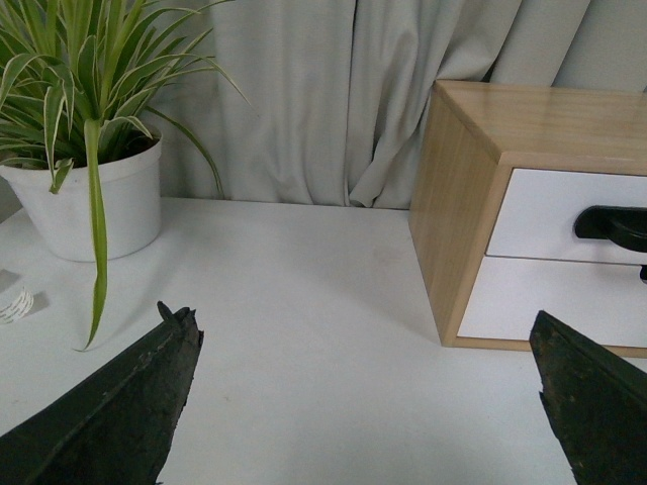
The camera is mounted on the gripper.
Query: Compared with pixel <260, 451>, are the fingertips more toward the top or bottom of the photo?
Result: top
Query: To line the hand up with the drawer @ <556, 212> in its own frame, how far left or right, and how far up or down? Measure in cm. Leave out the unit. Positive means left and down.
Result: (-17.3, 6.6)
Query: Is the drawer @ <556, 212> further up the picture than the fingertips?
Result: yes
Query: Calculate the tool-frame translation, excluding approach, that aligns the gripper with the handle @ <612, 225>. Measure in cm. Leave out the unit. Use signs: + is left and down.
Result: (-20.9, 7.0)
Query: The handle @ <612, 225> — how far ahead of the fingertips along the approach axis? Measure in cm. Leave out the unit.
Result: 19.1
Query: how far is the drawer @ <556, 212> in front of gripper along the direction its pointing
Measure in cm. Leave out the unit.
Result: 20.6
